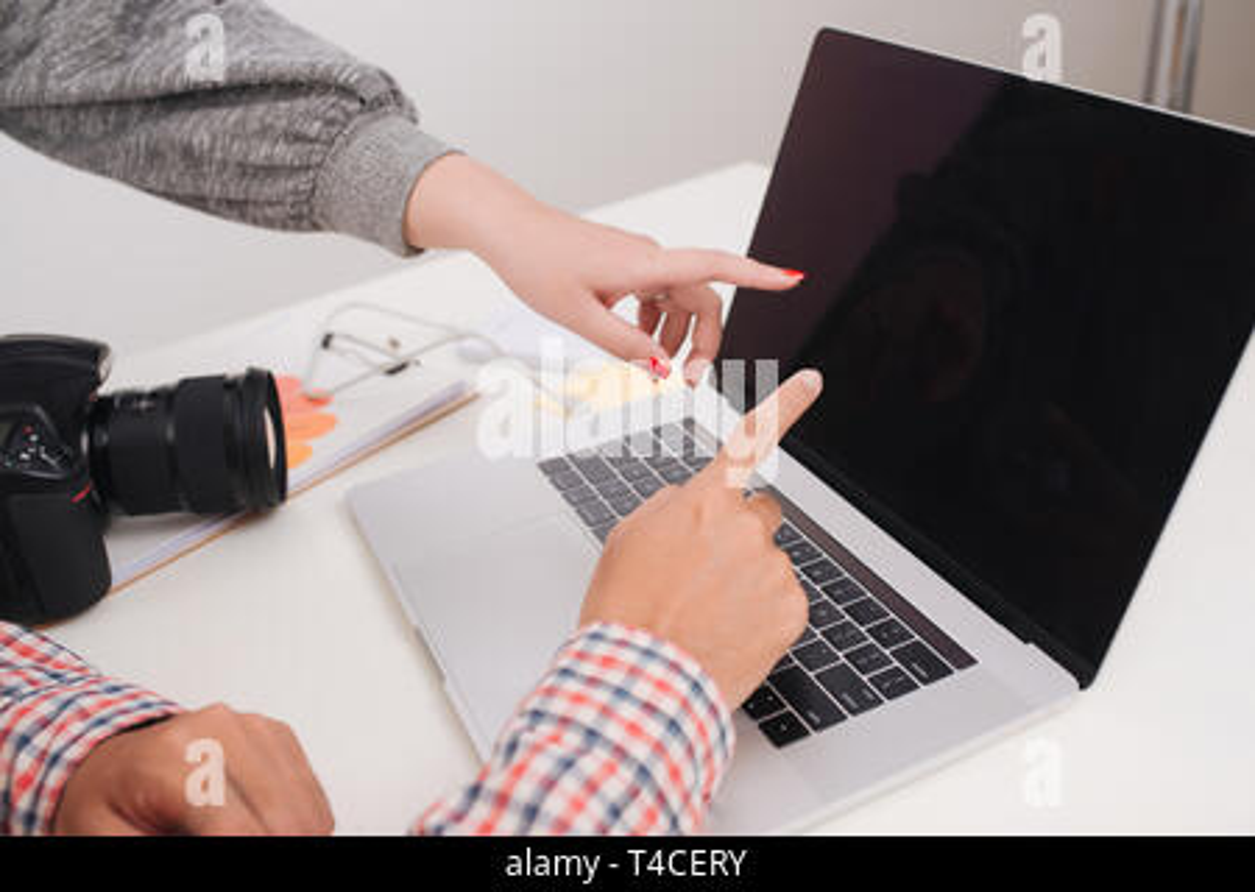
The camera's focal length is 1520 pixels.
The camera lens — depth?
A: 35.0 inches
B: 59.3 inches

A

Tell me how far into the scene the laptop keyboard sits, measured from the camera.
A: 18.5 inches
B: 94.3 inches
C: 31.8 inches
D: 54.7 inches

C

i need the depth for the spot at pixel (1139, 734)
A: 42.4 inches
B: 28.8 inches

B

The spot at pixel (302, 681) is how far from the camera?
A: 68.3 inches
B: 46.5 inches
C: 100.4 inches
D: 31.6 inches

D

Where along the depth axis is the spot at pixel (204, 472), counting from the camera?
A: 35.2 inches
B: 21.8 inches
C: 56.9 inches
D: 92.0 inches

A

